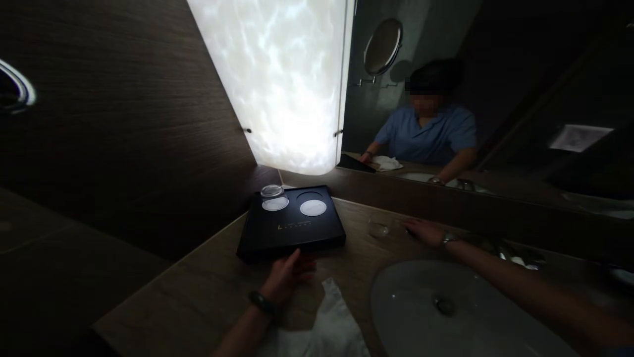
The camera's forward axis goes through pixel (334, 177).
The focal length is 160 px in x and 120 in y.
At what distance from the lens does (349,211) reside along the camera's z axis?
1.936 feet

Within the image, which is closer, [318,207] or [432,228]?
[432,228]

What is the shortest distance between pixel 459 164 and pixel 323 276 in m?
0.708

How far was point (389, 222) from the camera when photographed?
0.526 m

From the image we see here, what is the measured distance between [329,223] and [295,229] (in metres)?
0.099

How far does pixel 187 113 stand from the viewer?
1.072 feet

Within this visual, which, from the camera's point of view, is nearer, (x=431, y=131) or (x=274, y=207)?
(x=274, y=207)

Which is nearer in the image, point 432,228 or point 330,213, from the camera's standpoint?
point 432,228

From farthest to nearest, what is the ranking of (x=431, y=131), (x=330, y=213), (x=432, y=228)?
(x=431, y=131) → (x=330, y=213) → (x=432, y=228)

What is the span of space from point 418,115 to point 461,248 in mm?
719

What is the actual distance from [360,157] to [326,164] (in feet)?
1.552

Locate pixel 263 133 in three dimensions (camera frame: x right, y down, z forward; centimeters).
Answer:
(-19.1, -15.9, 42.4)

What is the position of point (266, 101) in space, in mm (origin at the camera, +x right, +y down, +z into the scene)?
(-148, -222, 342)

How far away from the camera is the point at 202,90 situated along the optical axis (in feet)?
1.101

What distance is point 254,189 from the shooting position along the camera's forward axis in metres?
0.570

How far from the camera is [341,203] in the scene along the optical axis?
0.628 meters

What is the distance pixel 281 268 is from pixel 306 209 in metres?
0.210

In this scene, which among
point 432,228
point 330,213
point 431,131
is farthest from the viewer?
point 431,131

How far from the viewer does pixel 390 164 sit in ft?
3.093

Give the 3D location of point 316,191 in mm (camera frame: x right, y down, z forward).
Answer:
(-68, 66, 591)

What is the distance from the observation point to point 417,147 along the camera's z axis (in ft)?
3.030

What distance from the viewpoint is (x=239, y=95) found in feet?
1.213

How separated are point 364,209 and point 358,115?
126.7 centimetres
